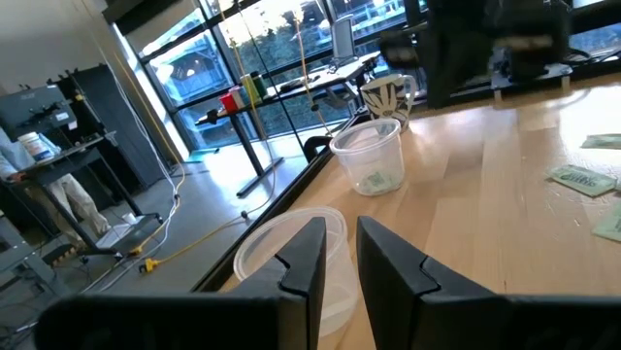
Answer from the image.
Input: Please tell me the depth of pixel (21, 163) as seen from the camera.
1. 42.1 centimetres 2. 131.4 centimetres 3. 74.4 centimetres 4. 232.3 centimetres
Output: 4
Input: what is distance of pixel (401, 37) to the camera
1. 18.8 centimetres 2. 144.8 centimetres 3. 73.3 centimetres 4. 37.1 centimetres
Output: 4
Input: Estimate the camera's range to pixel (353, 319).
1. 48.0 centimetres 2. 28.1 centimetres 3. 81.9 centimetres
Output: 2
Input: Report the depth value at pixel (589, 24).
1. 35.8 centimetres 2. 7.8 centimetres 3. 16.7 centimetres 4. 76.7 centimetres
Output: 4
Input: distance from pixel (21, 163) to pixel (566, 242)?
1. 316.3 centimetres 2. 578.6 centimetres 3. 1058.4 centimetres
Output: 1
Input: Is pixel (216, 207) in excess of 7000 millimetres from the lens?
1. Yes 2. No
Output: 2
